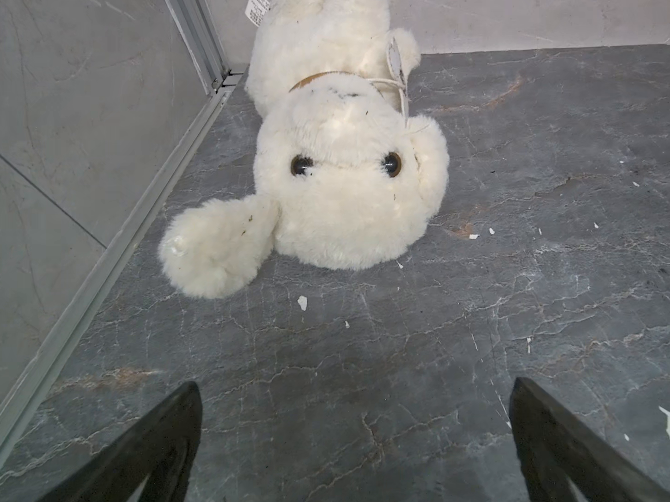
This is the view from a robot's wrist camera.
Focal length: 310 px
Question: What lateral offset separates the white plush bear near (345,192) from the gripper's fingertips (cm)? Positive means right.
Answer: -0.5

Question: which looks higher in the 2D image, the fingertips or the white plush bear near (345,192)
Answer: the white plush bear near (345,192)

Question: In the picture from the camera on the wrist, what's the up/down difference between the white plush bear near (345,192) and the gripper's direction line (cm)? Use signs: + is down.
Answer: -2.8

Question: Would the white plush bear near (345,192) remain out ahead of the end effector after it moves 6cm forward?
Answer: yep

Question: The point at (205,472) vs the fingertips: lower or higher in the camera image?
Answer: lower

